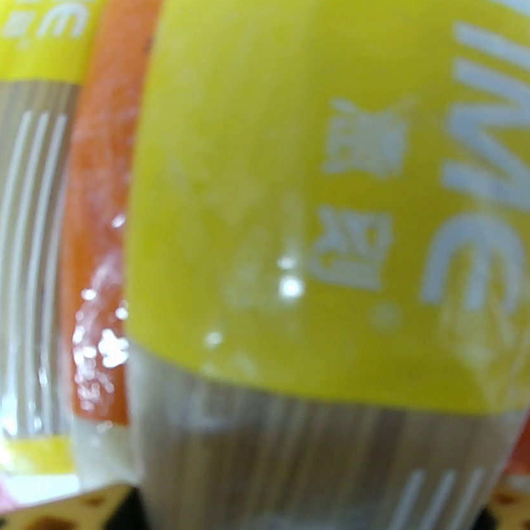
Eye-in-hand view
Hit the yellow spaghetti pack from its left side, as seen in the image: would it move toward the picture's middle? no
For someone being photographed and looking back at this camera, is the yellow spaghetti pack on their left or right? left
